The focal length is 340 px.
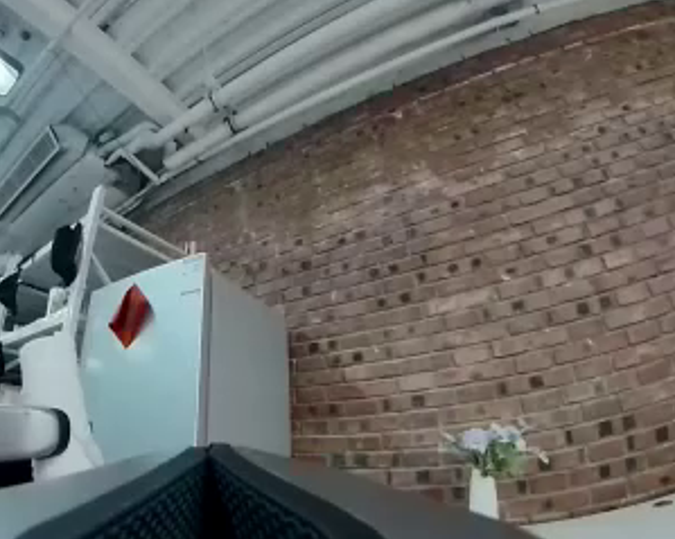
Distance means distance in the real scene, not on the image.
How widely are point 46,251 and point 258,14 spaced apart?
169.1 cm

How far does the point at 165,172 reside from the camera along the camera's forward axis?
6.135ft

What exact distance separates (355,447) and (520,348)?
61.2 cm

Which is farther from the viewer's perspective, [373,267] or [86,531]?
[373,267]

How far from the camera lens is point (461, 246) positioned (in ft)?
4.16

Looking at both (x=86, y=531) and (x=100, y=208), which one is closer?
(x=86, y=531)

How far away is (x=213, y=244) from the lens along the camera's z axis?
68.50 inches

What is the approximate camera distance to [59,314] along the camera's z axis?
0.94 m

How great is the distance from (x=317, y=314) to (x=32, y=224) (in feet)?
8.39

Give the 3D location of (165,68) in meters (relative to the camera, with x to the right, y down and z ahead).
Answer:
(-0.903, -1.194, 1.650)

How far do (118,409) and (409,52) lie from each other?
1775mm

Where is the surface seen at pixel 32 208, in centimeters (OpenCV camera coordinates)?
(-228.3, -52.7, 191.7)

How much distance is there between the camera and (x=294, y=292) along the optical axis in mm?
1442

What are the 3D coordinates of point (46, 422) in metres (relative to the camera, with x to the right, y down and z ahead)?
(-0.133, 0.075, 0.113)

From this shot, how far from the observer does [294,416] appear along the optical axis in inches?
48.31

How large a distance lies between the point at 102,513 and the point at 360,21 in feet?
5.44

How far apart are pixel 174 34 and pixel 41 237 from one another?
216.0 centimetres

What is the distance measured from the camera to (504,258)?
3.933 ft

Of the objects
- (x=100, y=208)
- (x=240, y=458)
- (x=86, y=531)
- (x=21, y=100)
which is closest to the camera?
(x=86, y=531)

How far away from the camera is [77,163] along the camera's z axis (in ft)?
5.58

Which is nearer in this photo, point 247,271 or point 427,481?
point 427,481

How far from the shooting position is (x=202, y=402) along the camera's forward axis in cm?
70.4

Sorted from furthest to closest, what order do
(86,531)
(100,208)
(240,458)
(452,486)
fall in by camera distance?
(100,208) > (452,486) > (240,458) > (86,531)
